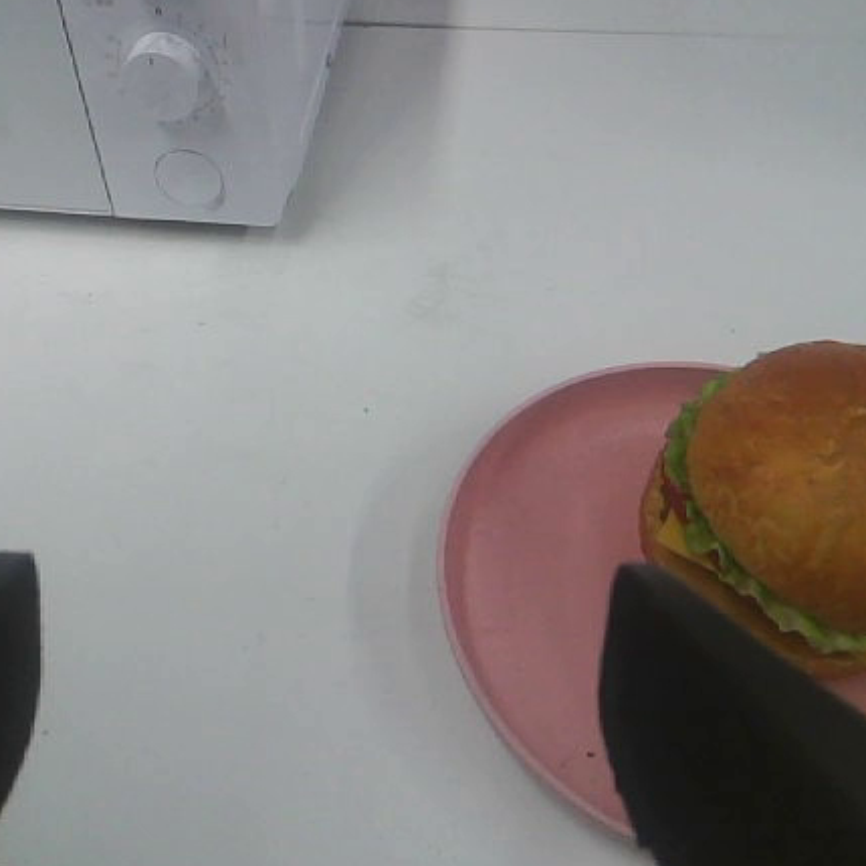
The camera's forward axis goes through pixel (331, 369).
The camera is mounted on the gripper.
What are the camera-frame x, y, z coordinates of the burger, in inches? The axes are x right, y up, z backward. -> 5.8, -1.5, -11.9
